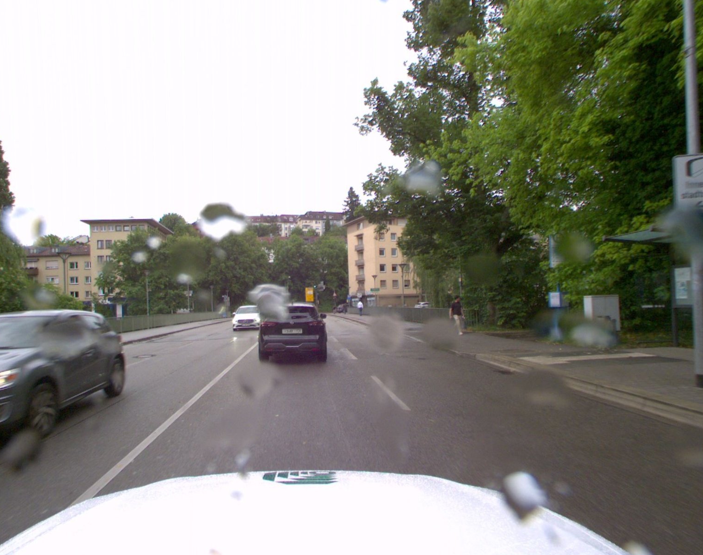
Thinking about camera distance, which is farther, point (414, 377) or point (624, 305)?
point (624, 305)

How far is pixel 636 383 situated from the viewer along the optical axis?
7.63m

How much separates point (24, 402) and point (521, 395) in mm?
7071

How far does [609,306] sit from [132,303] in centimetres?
6130

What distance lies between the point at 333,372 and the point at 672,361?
656 cm

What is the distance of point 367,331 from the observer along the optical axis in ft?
79.4

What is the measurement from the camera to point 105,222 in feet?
247

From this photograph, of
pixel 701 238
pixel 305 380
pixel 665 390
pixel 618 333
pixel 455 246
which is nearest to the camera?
pixel 665 390

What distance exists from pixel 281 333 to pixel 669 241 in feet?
32.0

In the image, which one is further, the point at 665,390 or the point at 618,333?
the point at 618,333

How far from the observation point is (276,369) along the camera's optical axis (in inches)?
409

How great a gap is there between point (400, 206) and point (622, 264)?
11842mm

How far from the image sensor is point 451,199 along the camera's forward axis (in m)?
23.4

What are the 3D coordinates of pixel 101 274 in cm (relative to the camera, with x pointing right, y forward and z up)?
(-3840, 6424, 46)

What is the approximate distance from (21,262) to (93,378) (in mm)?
19221

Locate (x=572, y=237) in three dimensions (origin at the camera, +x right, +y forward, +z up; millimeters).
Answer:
(6356, 14259, 1112)

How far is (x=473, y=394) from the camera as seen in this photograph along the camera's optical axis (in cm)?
760

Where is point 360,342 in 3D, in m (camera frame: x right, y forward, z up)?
(0.23, 17.34, -2.52)

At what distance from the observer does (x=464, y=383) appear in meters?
8.43

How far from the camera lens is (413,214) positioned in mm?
23468

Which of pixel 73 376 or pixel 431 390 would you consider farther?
pixel 431 390

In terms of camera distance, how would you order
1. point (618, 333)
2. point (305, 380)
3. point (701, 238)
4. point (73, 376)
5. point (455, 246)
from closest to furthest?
point (73, 376)
point (305, 380)
point (701, 238)
point (618, 333)
point (455, 246)

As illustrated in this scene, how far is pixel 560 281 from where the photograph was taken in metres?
14.8
